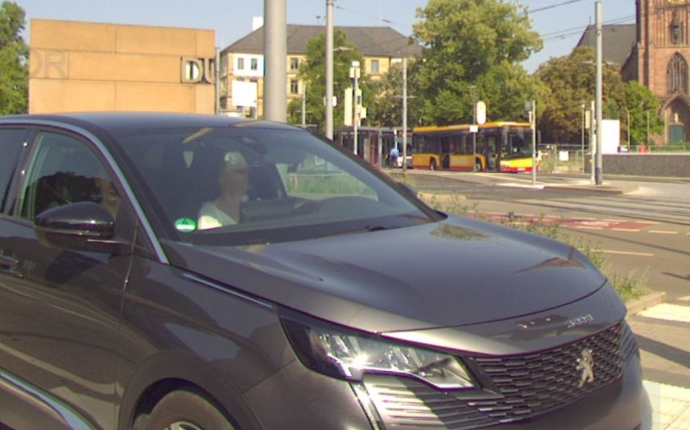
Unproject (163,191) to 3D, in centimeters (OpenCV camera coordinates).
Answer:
(-102, -14, 465)

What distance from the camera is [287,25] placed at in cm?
908

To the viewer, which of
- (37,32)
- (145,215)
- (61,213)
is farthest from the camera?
(37,32)

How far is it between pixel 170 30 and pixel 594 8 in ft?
71.9

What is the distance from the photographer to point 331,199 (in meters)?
4.19

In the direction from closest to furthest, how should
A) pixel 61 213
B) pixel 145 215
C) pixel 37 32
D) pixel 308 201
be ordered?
pixel 308 201, pixel 61 213, pixel 145 215, pixel 37 32

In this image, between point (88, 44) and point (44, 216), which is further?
point (88, 44)

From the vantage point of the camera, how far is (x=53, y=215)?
4.25 metres

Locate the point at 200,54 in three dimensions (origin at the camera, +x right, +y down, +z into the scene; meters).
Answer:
(-7.66, -8.29, 43.10)

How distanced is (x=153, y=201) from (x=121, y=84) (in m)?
39.1

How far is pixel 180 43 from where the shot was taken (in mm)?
42705

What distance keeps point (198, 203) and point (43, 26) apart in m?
39.3

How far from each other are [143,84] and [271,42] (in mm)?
34975

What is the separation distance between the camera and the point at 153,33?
42168 millimetres

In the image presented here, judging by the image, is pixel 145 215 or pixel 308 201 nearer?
pixel 308 201

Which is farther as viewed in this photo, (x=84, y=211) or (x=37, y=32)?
(x=37, y=32)

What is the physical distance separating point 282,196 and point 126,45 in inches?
1586

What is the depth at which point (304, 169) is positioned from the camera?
439 cm

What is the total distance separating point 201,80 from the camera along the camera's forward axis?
43310 mm

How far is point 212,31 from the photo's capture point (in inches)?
1696

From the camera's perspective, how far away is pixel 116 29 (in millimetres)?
41573

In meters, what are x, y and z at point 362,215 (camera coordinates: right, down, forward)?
(0.09, 0.00, 4.16)

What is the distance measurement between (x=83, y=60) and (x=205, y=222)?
39.2 m
